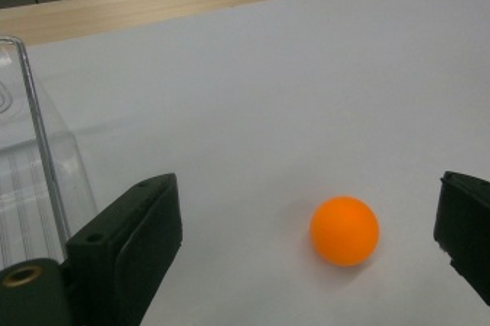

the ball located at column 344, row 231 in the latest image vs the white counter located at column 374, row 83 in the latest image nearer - the ball
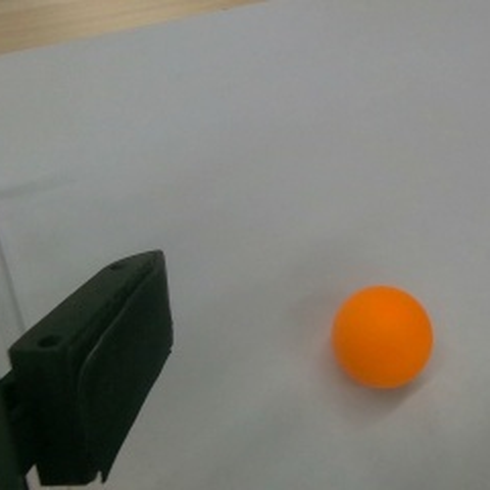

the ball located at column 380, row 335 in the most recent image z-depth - 16 centimeters
